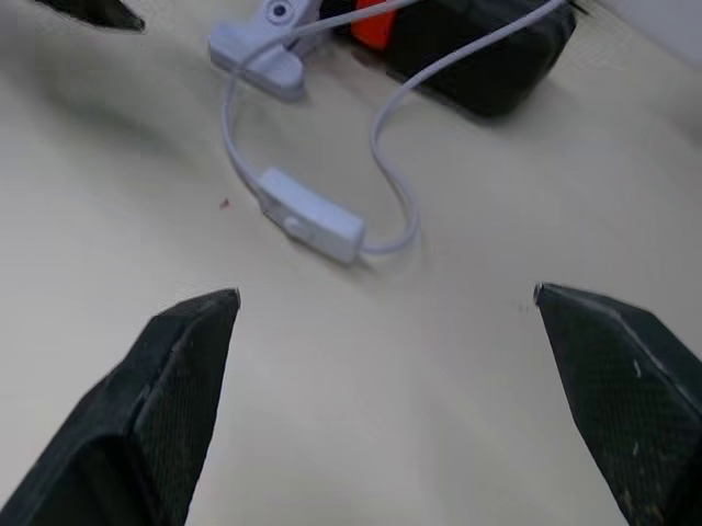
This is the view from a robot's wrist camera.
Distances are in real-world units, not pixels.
How far does point (173, 101) sit from point (405, 313)?
0.181 meters

What's the additional depth of point (355, 112) compared with point (265, 229)?
0.077 meters

Tell me the distance from the viewpoint to point (427, 501).
0.162 meters

Tell me the distance between point (427, 501) and point (255, 138).
0.207 meters

What's the depth to point (173, 101)?
0.252 meters

Say whether point (255, 138) sits closer to the lens than point (200, 216) does.
no

